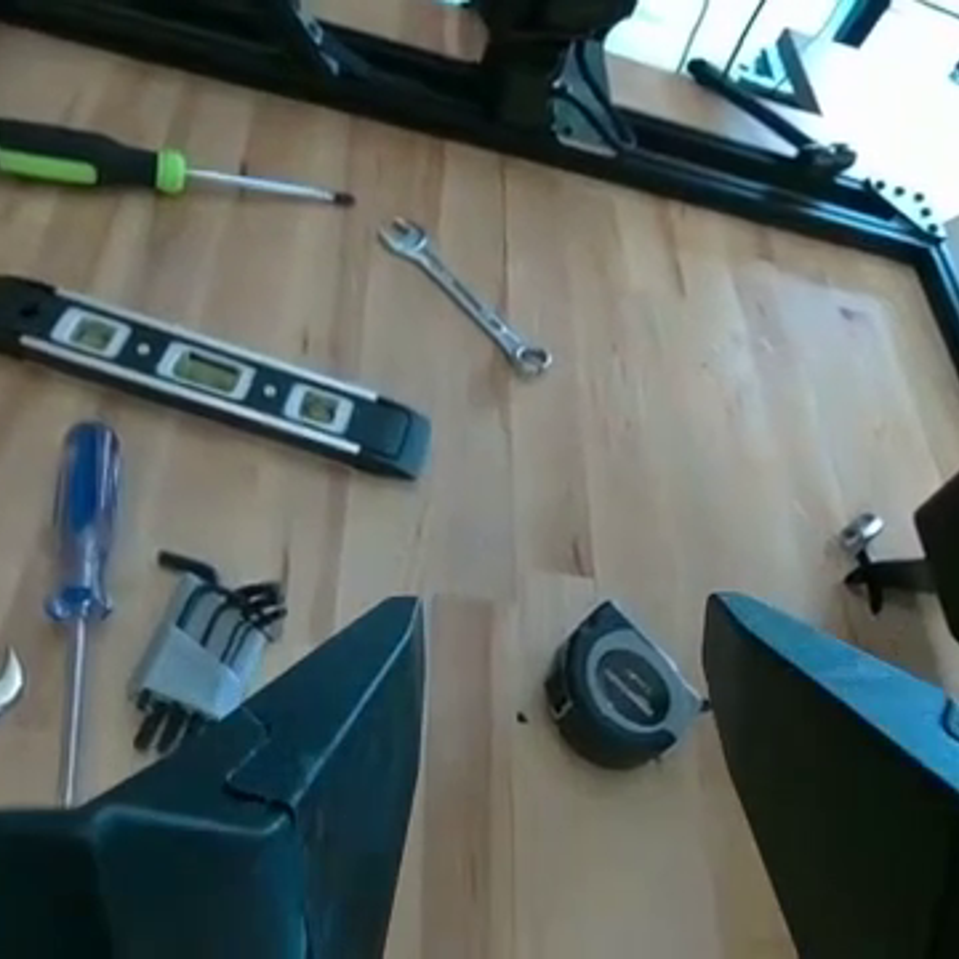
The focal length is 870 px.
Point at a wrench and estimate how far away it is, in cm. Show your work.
Position in the image: (406, 238)
Opposite edges: (390, 223), (542, 368)
Apparent span = √((542 − 390)² + (368 − 223)²) = 210 px
Physical span ≈ 13.6 cm
Depth = focal length × physical span / apparent span = 870 × 13.6 / 210 = 56.3 cm
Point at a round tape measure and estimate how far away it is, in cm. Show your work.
Position in the image: (624, 701)
Opposite edges: (562, 645), (668, 750)
Apparent span = √((668 − 562)² + (750 − 645)²) = 149 px
Physical span ≈ 6.4 cm
Depth = focal length × physical span / apparent span = 870 × 6.4 / 149 = 37.4 cm
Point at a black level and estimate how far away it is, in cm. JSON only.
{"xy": [33, 320], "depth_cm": 41.3}
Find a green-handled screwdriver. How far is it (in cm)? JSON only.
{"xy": [38, 150], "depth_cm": 46.1}
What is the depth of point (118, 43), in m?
0.556
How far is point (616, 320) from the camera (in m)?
0.563
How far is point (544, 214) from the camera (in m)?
0.603
